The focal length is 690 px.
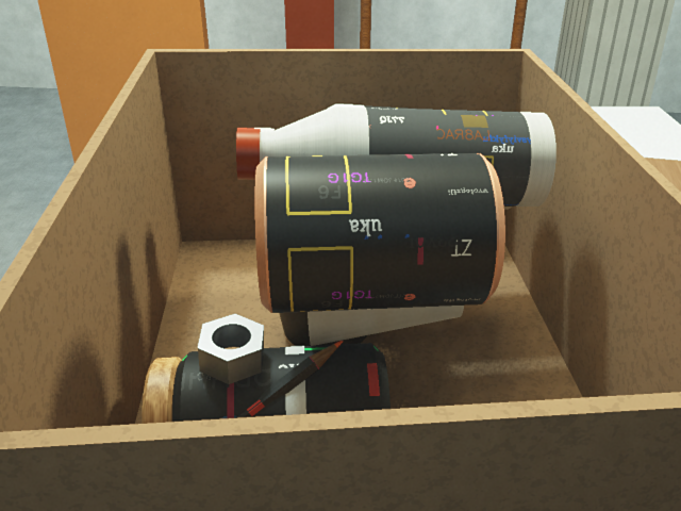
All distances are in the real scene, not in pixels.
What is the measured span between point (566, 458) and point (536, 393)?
243 mm

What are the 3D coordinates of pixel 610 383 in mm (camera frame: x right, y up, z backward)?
(162, -77, -403)

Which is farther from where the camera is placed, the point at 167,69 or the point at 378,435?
the point at 167,69

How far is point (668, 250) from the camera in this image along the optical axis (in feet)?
1.088

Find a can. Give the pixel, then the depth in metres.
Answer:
(378, 231), 0.296 metres

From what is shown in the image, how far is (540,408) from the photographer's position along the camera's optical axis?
8.12 inches

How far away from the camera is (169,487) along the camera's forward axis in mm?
208

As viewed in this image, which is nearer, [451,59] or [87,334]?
[87,334]

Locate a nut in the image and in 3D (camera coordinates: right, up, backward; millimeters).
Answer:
(231, 360), at (-55, -53, -351)

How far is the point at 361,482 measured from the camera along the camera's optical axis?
21.3cm

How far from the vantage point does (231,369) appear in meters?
0.355

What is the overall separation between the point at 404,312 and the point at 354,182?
0.331 ft

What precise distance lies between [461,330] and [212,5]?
97.56 inches

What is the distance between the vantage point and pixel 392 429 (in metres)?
0.202

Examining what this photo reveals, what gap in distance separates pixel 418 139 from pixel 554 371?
7.73 inches

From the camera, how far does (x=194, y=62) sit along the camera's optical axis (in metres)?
0.533

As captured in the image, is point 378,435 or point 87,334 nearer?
point 378,435

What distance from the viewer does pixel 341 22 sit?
105.41 inches

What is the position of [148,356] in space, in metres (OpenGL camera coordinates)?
(-0.129, -0.068, -0.473)
